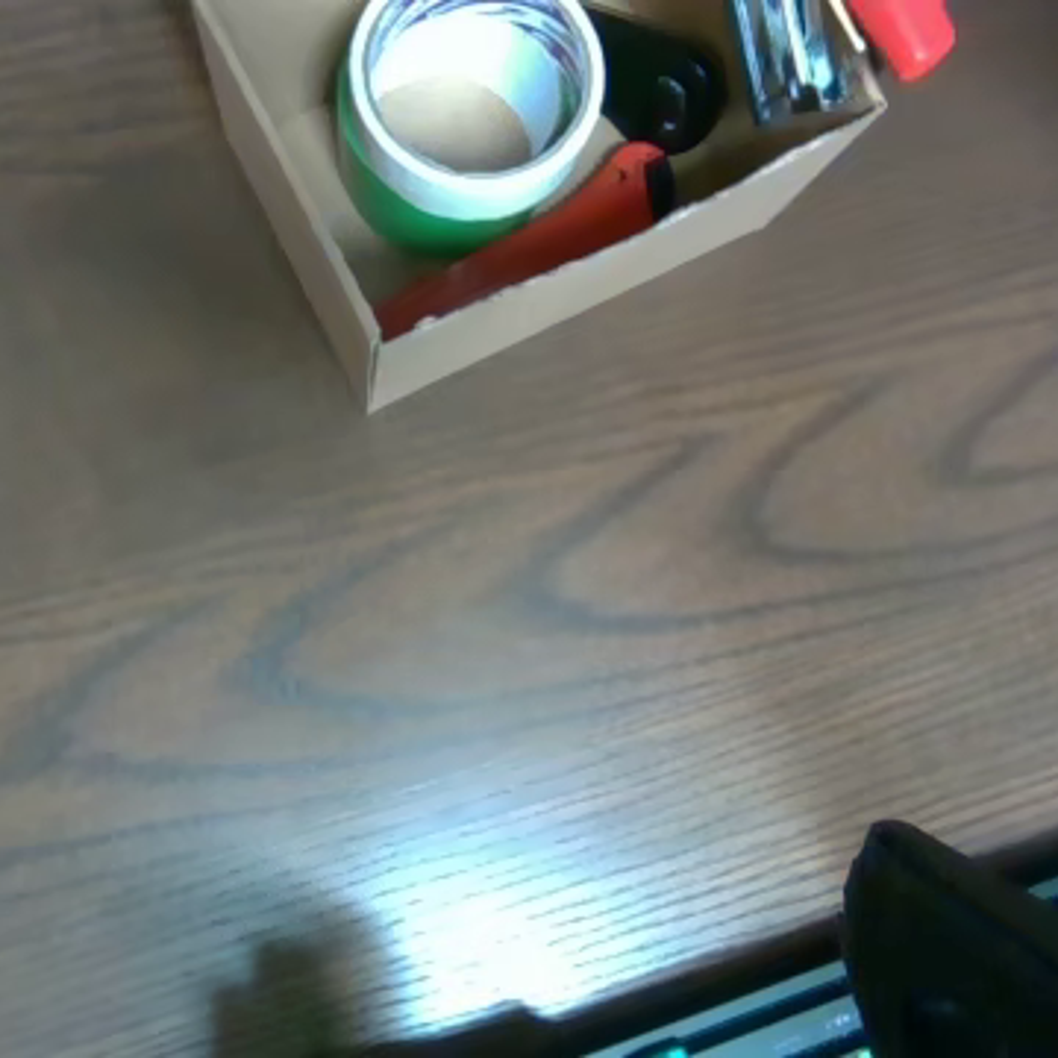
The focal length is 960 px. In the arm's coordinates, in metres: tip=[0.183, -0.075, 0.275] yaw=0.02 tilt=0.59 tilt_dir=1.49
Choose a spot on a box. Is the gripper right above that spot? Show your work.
Box: at (271, 42)
Where the gripper would land: (348, 710)
Offset right in the image ≈ -0.035 m
Offset up in the image ≈ 0.257 m
Image right, in the arm's axes = (cos(yaw), sin(yaw)) = (cos(0.02), sin(0.02)) = (1.000, 0.020)
Image up, in the arm's axes = (-sin(yaw), cos(yaw)) = (-0.020, 1.000)
Move = offset right × image right + offset up × image up = -0.035 × (1.000, 0.020) + 0.257 × (-0.020, 1.000) = (-0.040, 0.256) m
Goal = tip + move = (0.183, -0.075) + (-0.040, 0.256) = (0.143, 0.181) m
Length of the move = √((-0.040)² + 0.256²) = 0.259 m
Lined up (within 0.02 m)? 0.259 ≥ 0.02, so no
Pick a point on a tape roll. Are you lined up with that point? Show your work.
Tape roll: at (515, 45)
Where the gripper would land: (348, 710)
Offset right in the image ≈ 0.057 m
Offset up in the image ≈ 0.250 m
Image right, in the arm's axes = (cos(yaw), sin(yaw)) = (cos(0.02), sin(0.02)) = (1.000, 0.020)
Image up, in the arm's axes = (-sin(yaw), cos(yaw)) = (-0.020, 1.000)
Move = offset right × image right + offset up × image up = 0.057 × (1.000, 0.020) + 0.250 × (-0.020, 1.000) = (0.052, 0.251) m
Goal = tip + move = (0.183, -0.075) + (0.052, 0.251) = (0.235, 0.176) m
Length of the move = √(0.052² + 0.251²) = 0.256 m
Lined up (within 0.02 m)? 0.256 ≥ 0.02, so no
